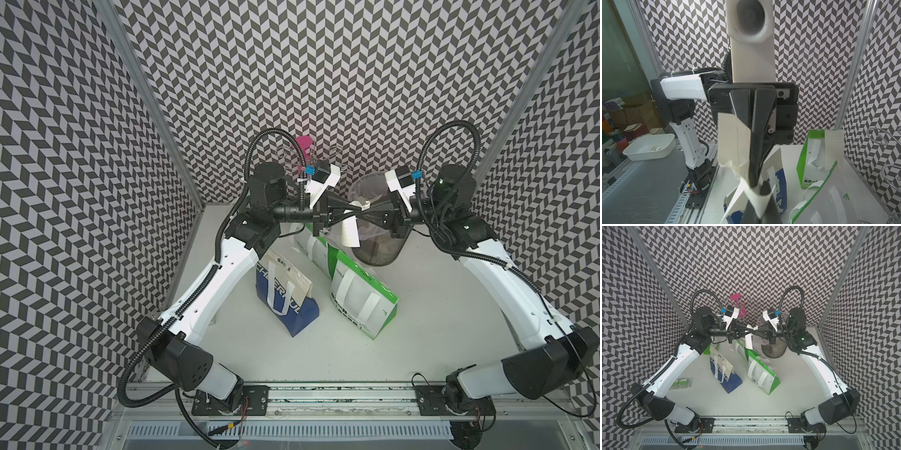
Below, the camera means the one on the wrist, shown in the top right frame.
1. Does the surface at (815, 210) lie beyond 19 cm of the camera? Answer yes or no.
Yes.
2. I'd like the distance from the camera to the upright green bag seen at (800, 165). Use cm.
~56.1 cm.
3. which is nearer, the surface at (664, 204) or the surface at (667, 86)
The surface at (667, 86).
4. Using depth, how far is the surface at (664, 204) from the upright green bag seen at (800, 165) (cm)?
~60.5 cm.
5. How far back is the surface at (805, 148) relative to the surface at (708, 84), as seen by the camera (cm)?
~23.2 cm.
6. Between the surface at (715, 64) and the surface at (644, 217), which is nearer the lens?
The surface at (644, 217).
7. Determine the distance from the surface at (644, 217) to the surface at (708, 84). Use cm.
~57.5 cm.
